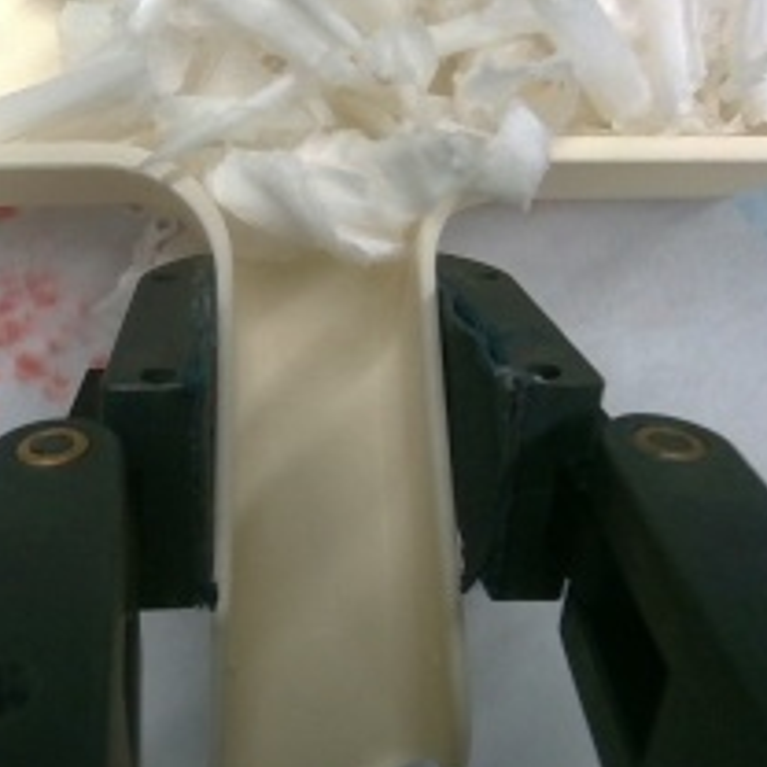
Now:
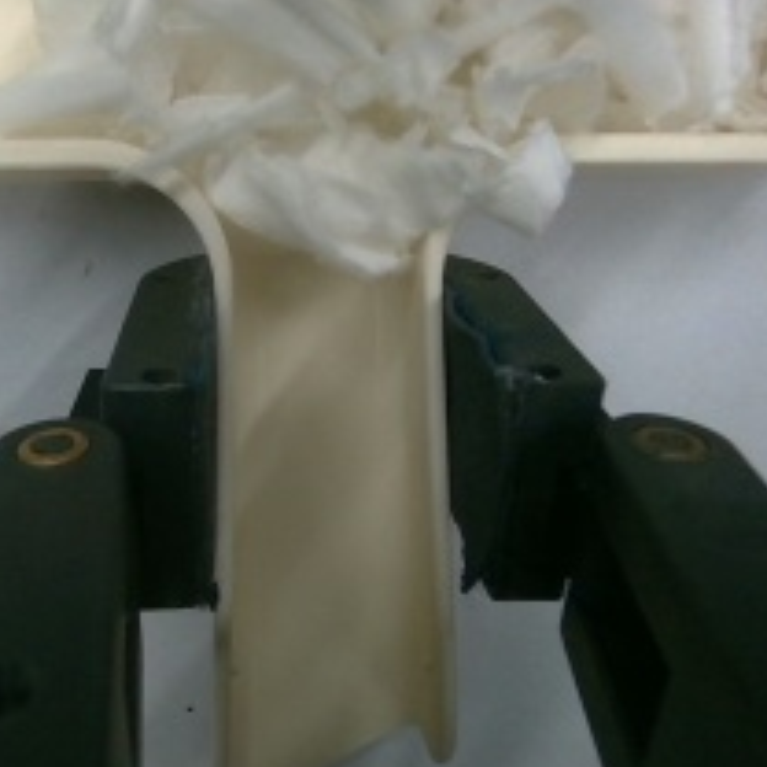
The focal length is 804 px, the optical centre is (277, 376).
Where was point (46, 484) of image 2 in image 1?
on the gripper
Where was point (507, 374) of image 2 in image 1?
on the gripper
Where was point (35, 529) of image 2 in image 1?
on the gripper
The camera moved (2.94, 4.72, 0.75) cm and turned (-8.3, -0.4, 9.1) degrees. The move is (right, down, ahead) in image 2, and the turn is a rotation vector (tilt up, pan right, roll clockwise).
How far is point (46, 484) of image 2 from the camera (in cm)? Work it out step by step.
Same point in image 1: it moves with the camera, so can't triangulate
Depth by eye ~ 6.3 cm
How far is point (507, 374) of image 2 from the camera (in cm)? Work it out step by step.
Same point in image 1: it moves with the camera, so can't triangulate
Depth by eye ~ 7.2 cm
